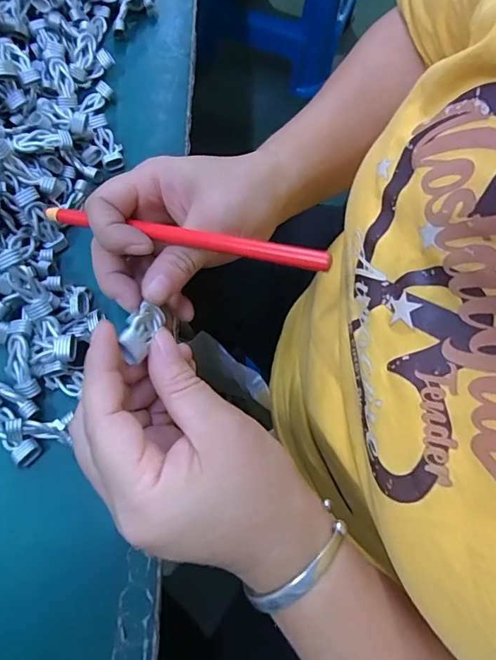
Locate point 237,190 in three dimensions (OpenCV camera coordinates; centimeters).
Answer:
(-0.6, -7.5, 23.0)

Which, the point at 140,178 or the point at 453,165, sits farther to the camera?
the point at 140,178

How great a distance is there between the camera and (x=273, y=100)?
3.771ft

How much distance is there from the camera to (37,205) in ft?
0.89

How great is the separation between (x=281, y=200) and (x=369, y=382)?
111mm

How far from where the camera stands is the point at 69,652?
0.25 metres

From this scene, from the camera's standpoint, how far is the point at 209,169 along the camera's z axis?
23.6 centimetres

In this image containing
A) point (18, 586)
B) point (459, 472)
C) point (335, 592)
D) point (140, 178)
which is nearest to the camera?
point (459, 472)

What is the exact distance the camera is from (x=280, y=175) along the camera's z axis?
0.25 metres

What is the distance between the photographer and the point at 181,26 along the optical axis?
0.35 metres

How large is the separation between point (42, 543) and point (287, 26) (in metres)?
1.17

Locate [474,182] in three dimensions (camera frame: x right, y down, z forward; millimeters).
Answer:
(81, -55, 166)

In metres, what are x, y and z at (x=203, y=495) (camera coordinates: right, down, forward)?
(-0.018, 0.059, 0.181)

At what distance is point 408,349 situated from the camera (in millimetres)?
188

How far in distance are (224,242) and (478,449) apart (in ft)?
0.42

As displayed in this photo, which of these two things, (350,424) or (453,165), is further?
(350,424)

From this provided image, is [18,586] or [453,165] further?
[18,586]

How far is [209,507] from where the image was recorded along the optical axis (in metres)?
0.18

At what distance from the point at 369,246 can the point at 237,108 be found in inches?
42.05

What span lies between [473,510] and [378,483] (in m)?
0.04

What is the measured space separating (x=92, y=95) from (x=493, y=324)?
0.31m

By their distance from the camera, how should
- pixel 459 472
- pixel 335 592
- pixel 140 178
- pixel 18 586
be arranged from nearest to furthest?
pixel 459 472 → pixel 335 592 → pixel 140 178 → pixel 18 586

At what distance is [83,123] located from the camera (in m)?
0.29
